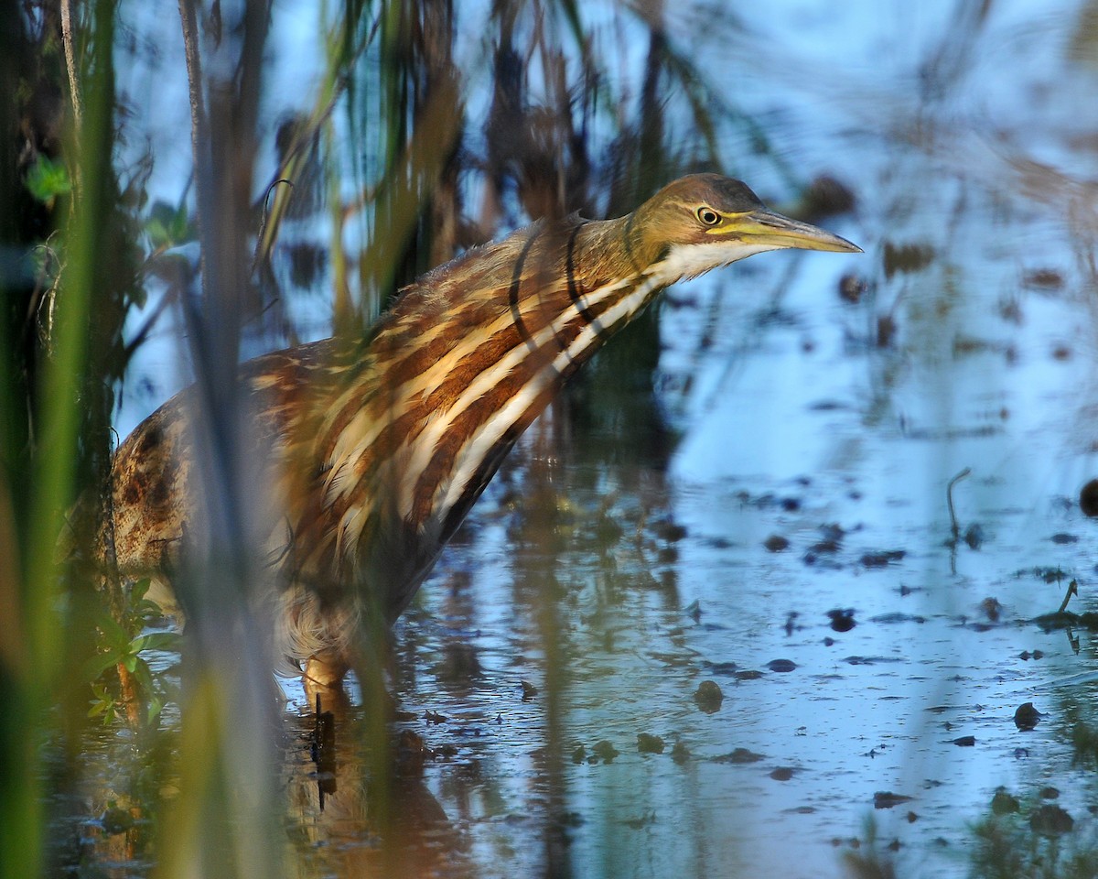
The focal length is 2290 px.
(1) what is distance of the thin twig @ <951, 501> to the camera
1: 1.31 m 2: 2.56 m 3: 5.03 m 4: 0.66 m
Solution: 1
